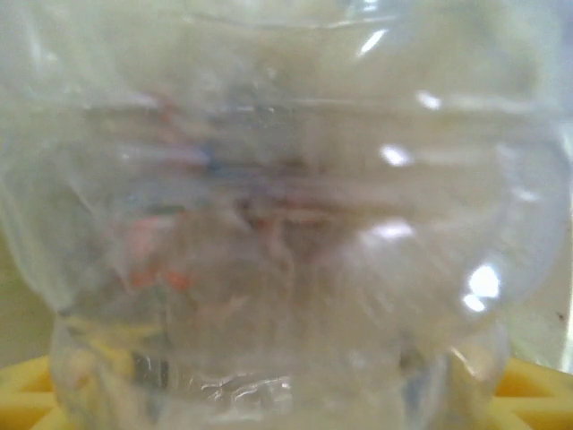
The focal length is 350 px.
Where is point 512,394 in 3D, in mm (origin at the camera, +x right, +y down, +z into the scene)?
(47, 36, 71)

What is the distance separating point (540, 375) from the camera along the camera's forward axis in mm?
68

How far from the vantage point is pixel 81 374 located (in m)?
0.071

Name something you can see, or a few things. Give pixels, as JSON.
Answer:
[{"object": "clear ribbed bottle", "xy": [286, 224]}]

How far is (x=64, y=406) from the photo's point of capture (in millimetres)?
57

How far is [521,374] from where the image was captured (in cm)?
7.0

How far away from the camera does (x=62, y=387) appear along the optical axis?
70 millimetres

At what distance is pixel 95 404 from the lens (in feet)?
0.204

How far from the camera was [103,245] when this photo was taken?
15.6cm

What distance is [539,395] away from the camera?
6.5 centimetres
